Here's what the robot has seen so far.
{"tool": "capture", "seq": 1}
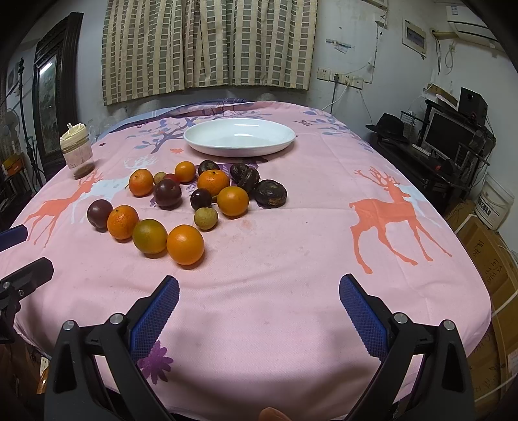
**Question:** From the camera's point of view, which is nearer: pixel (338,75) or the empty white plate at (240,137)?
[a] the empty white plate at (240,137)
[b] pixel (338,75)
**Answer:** a

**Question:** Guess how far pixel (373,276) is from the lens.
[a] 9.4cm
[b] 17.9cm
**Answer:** b

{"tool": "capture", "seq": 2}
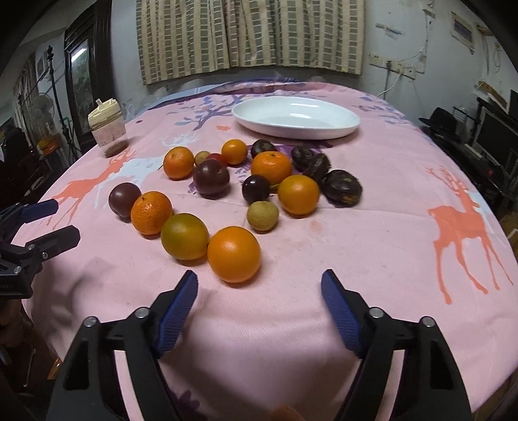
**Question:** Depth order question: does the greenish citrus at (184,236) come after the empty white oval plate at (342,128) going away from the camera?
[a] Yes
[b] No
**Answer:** b

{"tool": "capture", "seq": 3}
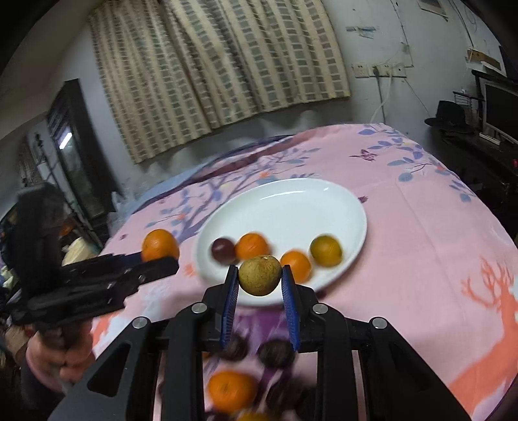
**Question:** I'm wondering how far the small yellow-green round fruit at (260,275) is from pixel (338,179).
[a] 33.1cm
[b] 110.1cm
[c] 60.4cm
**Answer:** a

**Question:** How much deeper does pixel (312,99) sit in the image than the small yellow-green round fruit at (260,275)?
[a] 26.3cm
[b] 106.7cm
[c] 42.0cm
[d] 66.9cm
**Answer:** d

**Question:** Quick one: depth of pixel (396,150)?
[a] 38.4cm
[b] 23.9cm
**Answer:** a

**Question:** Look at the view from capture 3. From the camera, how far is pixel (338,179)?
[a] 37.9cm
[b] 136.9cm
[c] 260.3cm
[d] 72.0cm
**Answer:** a

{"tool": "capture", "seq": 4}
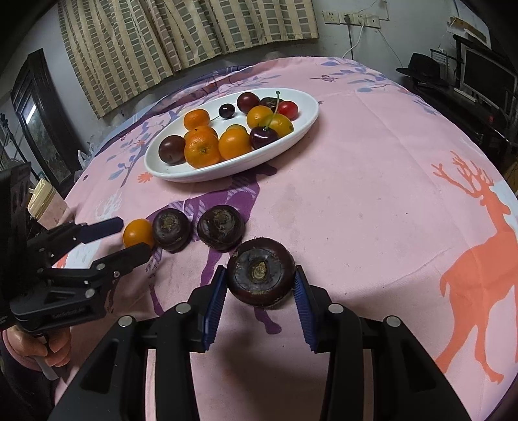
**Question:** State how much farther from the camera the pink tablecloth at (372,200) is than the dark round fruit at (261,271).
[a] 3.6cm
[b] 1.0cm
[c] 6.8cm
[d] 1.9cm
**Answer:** a

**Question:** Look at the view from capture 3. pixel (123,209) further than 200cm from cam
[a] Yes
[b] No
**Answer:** b

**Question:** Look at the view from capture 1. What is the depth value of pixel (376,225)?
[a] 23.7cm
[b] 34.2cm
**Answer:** a

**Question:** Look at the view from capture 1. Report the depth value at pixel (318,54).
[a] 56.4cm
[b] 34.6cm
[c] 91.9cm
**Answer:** c

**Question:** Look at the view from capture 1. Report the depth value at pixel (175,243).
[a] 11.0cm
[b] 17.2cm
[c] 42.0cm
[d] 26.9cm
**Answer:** b

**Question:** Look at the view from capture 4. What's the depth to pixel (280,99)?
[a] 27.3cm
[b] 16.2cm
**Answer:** a

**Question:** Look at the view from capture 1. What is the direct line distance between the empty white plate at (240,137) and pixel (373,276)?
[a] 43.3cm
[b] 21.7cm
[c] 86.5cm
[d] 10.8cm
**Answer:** a

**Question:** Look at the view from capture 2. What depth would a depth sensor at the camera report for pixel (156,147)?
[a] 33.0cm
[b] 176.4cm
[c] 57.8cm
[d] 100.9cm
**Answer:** a

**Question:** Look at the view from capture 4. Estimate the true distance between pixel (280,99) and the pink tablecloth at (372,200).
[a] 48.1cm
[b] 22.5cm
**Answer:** b

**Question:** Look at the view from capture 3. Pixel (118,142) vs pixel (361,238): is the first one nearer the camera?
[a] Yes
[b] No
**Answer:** b

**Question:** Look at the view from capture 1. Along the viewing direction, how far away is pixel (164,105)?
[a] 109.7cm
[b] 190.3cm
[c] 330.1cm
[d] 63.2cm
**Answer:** a

